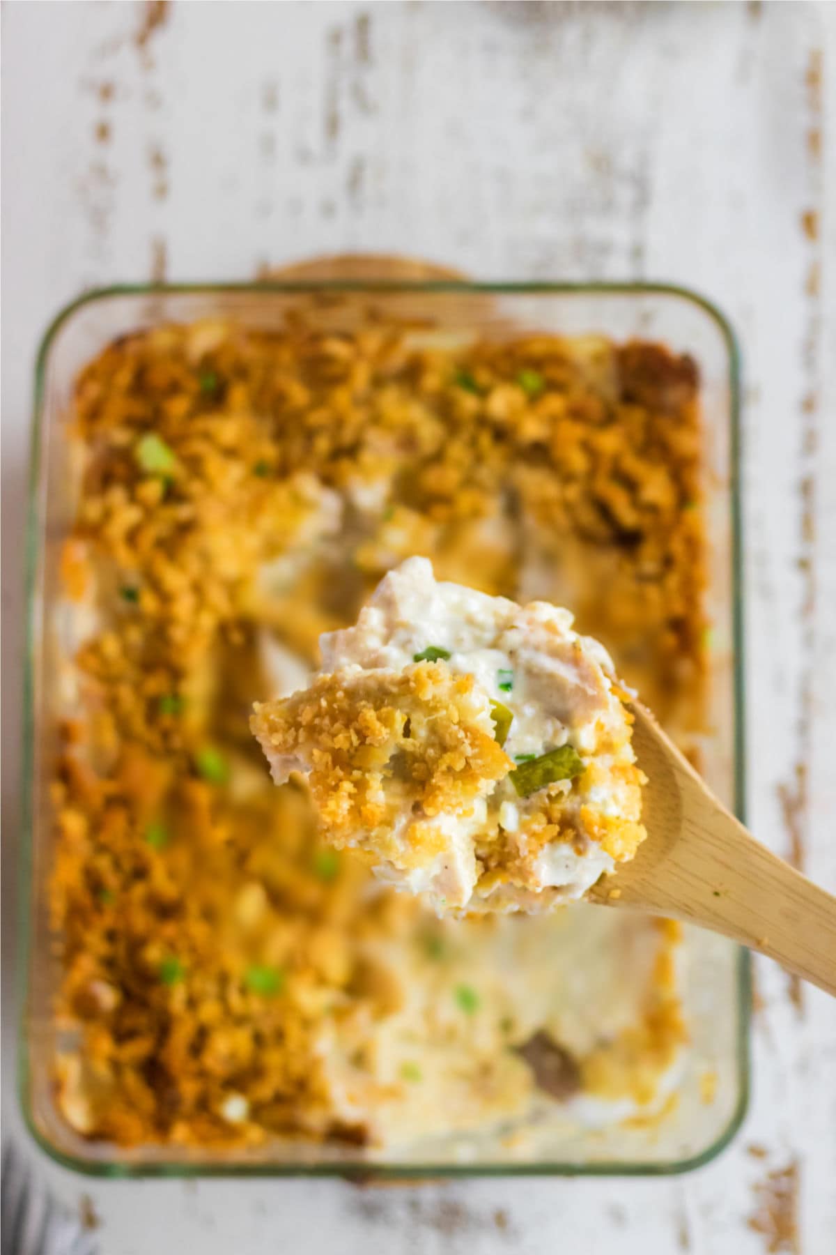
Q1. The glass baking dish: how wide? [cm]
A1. 22.2

